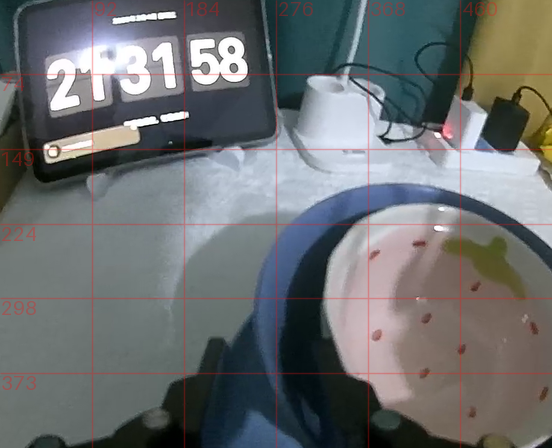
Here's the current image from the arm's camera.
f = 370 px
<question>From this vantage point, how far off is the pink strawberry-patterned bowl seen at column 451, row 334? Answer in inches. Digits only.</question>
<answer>6.7</answer>
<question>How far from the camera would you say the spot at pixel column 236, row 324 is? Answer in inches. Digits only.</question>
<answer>9.0</answer>
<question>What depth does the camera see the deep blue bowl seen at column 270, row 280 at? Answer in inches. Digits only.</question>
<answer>5.2</answer>
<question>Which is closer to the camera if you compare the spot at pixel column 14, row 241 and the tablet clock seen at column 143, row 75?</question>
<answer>spot at pixel column 14, row 241</answer>
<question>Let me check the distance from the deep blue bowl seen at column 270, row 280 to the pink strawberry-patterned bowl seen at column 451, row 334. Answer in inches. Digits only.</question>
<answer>4.2</answer>
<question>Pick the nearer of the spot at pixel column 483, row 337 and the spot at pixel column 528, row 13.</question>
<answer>spot at pixel column 483, row 337</answer>
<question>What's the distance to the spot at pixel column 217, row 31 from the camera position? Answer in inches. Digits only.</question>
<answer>13.0</answer>
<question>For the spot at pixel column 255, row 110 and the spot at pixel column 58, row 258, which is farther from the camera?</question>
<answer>spot at pixel column 255, row 110</answer>
